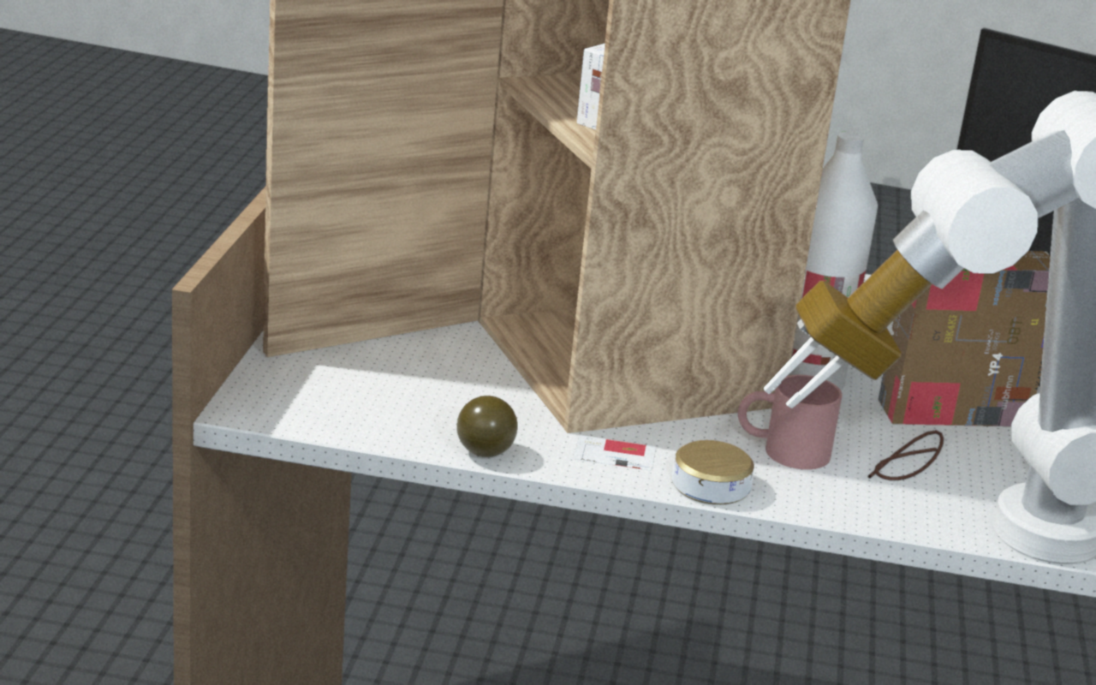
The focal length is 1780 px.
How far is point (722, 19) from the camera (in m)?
1.826
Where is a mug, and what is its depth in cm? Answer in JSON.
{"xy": [798, 425], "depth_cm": 194.0}
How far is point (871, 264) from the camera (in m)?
4.958
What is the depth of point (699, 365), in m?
2.015
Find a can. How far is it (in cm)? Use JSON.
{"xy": [712, 472], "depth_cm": 186.8}
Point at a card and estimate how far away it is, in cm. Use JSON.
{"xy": [615, 453], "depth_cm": 195.5}
